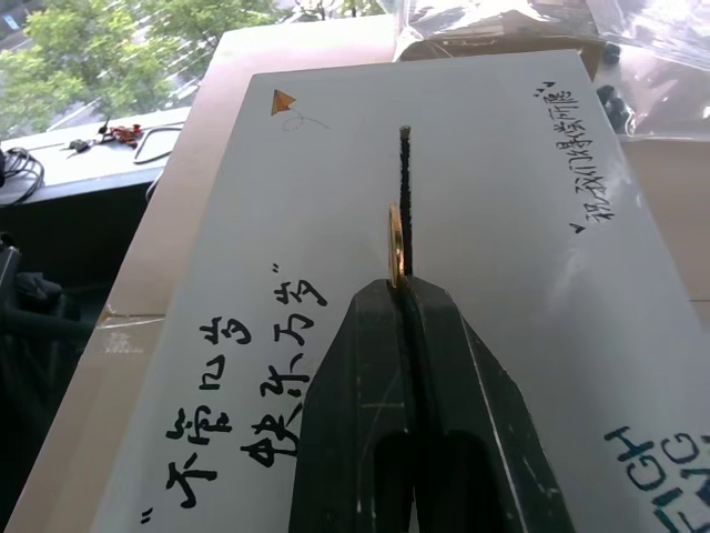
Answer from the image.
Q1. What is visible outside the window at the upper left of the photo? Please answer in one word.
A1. Trees

Q2. Which is further into the scene, the surface at (609, 32) or the gold coin seen at (395, 243)? Answer in a sentence.
A2. The surface at (609, 32), it's more distant.

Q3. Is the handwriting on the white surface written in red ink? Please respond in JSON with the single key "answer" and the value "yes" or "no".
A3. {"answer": "no"}

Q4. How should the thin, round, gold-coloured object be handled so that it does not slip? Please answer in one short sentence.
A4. It should be held firmly by its flat faces.

